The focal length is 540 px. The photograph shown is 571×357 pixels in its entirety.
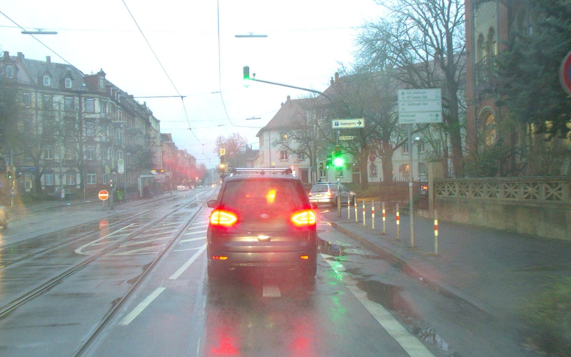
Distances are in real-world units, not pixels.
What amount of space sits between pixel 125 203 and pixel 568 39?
30.2 metres

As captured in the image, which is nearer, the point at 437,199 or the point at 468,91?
the point at 437,199

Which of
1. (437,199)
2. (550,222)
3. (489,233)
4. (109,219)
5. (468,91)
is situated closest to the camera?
(550,222)

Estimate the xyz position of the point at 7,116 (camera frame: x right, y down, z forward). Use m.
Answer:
(-23.23, -4.93, 44.50)

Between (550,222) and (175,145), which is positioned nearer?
(550,222)

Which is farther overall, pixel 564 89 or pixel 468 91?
pixel 468 91

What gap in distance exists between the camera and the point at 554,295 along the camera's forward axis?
19.5ft

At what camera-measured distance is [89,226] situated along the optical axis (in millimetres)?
34590

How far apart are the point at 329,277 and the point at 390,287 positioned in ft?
3.04

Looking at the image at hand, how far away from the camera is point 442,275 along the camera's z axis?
911 centimetres

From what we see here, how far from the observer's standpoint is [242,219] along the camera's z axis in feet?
26.2

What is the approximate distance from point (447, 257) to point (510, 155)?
16479mm

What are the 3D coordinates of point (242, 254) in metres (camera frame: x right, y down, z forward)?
(-0.64, 1.08, 8.00)

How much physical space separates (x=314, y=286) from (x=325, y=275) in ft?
0.78

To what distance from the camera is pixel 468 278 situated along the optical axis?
28.4 ft

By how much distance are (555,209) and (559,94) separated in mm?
11078

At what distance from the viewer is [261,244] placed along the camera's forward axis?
7.99 meters

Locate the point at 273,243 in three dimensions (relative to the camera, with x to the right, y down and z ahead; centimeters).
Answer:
(-18, 93, 797)

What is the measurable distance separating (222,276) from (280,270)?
870 mm

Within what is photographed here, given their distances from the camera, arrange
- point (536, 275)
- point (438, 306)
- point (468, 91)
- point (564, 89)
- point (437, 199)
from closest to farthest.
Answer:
point (438, 306) → point (536, 275) → point (437, 199) → point (564, 89) → point (468, 91)

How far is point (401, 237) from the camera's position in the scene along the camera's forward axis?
13.9 meters

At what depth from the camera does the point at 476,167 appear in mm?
24078

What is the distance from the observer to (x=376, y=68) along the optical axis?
32.2 meters
